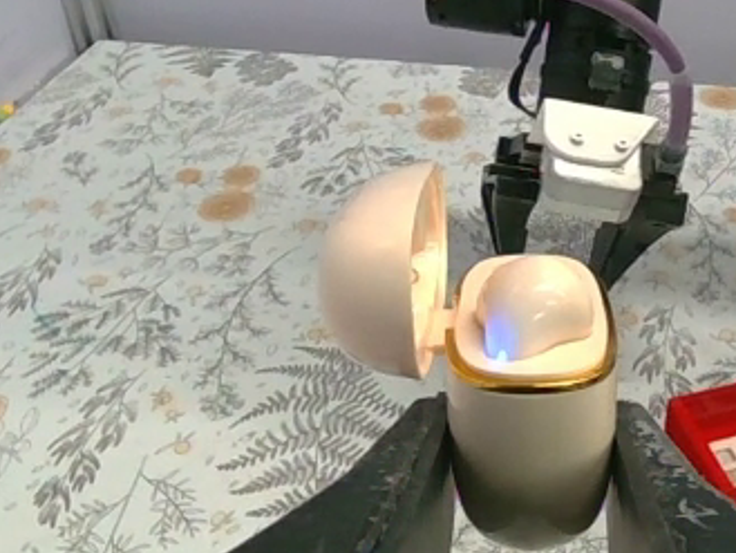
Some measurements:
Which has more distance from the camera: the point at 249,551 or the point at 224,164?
the point at 224,164
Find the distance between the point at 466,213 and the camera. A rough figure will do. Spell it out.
sixty-eight centimetres
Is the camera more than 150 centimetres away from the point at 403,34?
nope
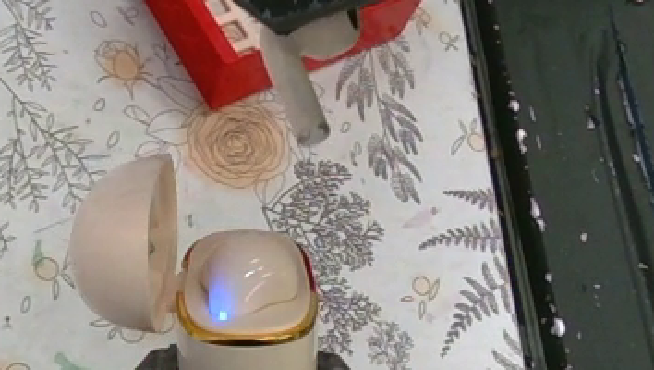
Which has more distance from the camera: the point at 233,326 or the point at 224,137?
the point at 224,137
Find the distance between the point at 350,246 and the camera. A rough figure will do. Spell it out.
thirty-one centimetres
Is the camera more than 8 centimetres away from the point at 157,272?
yep
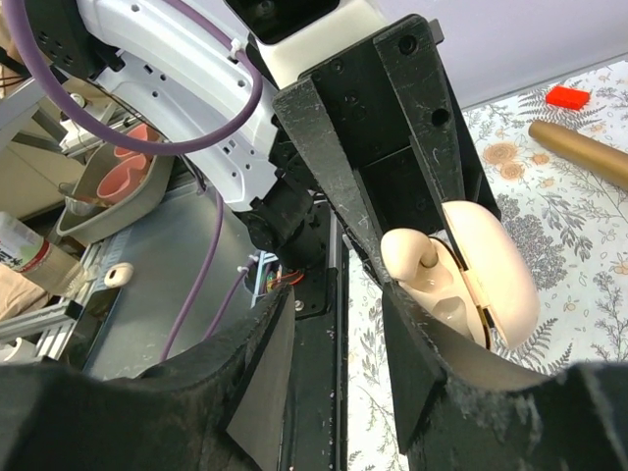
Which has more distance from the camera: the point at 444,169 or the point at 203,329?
the point at 203,329
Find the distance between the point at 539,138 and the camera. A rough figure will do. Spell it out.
fifty-four centimetres
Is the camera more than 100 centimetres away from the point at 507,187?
nope
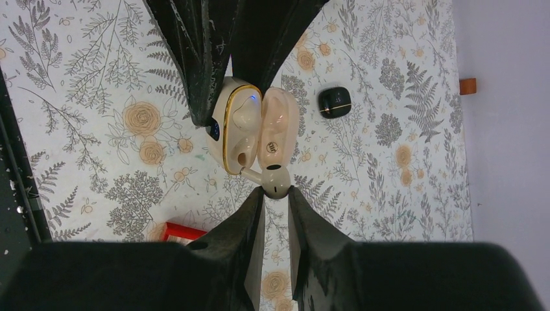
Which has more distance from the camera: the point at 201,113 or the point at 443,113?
the point at 443,113
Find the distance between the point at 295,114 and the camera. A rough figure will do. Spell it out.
fifteen centimetres
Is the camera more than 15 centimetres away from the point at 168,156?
yep
